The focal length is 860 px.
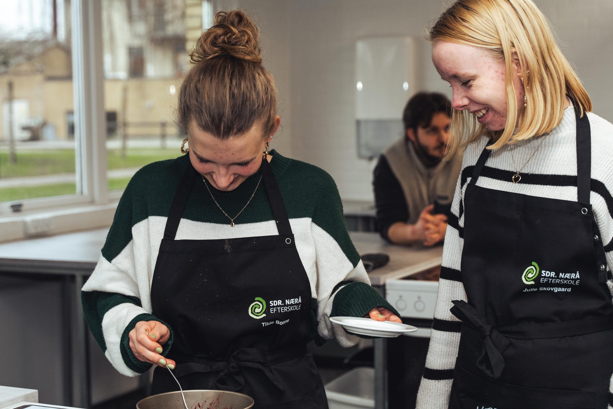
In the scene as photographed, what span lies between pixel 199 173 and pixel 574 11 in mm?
4186

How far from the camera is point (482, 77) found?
1515mm

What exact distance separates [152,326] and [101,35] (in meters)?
3.66

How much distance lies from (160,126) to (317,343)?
3.82 meters

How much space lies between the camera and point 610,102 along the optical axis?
5225 millimetres

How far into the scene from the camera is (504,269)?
1597 mm

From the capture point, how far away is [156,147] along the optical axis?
18.0 feet

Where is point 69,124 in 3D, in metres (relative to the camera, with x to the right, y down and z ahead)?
(-1.31, -0.44, 4.80)

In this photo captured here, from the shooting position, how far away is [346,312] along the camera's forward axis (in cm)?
166

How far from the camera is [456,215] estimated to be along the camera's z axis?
1.75m

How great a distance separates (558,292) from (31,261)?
2.54 meters

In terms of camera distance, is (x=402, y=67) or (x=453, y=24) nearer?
(x=453, y=24)

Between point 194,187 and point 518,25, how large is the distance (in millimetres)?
707

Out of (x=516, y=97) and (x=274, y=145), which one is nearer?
(x=516, y=97)

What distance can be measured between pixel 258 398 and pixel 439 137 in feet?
6.79

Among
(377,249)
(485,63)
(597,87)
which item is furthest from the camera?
(597,87)

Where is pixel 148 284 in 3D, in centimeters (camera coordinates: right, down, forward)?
(-31, 16, 170)

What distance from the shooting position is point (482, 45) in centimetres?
150

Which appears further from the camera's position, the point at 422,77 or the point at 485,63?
the point at 422,77

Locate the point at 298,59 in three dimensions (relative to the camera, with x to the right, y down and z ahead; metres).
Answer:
(-0.06, -1.07, 6.35)

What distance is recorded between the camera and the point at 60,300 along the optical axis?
13.8 ft

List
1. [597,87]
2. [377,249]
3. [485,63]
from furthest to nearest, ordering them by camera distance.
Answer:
[597,87]
[377,249]
[485,63]

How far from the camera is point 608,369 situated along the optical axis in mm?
1541
